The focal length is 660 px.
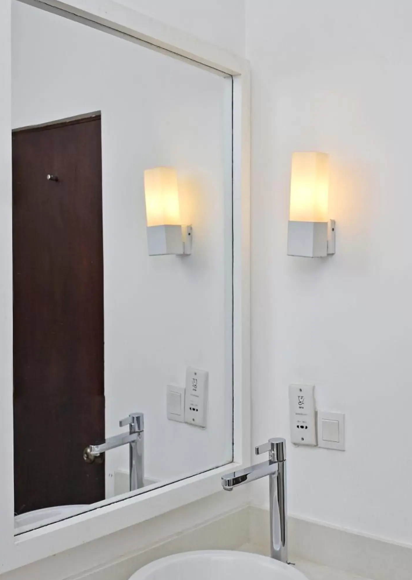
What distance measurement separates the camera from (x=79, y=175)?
1275 millimetres

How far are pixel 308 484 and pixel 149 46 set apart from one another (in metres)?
1.04

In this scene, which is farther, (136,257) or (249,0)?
(249,0)

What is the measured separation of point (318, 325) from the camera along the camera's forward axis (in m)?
1.52

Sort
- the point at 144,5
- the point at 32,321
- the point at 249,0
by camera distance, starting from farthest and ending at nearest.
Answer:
the point at 249,0 → the point at 144,5 → the point at 32,321

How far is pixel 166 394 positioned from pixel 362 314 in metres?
0.47

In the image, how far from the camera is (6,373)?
1.09 meters

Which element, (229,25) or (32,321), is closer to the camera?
(32,321)

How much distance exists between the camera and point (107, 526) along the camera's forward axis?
4.03 ft

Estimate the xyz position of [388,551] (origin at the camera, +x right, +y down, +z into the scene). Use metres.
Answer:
(0.39, 0.56, 1.39)

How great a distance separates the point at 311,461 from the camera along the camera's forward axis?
152cm

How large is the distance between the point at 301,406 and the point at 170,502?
1.24ft

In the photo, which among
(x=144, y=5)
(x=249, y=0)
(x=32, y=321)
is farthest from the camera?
(x=249, y=0)

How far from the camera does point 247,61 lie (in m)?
1.62

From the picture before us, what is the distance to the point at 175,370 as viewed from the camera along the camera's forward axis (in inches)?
58.4

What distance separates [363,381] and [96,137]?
0.77 meters

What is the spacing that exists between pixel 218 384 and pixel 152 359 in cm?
22

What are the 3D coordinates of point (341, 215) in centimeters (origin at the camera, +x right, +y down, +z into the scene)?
(30, -17, 147)

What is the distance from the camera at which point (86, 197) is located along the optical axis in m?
1.29

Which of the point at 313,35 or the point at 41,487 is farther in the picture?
the point at 313,35

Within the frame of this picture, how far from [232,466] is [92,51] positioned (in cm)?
96

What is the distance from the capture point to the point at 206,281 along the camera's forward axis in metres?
1.56

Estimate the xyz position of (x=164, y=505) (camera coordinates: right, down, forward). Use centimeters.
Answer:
(-8, 45, 136)
